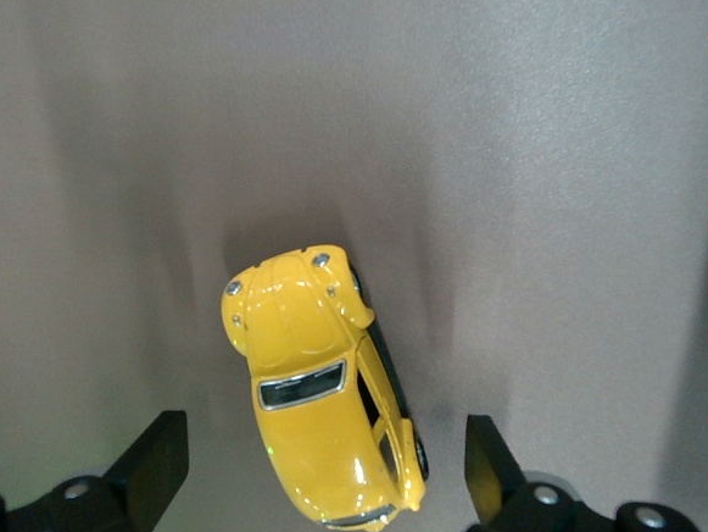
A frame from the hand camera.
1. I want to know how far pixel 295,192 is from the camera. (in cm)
16.6 cm
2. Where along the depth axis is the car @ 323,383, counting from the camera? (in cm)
14.8 cm
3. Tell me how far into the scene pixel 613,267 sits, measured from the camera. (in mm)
158 mm
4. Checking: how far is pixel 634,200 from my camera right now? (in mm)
152 mm
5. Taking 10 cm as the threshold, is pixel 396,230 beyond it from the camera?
Yep
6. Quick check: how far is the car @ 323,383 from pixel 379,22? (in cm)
11.6 cm
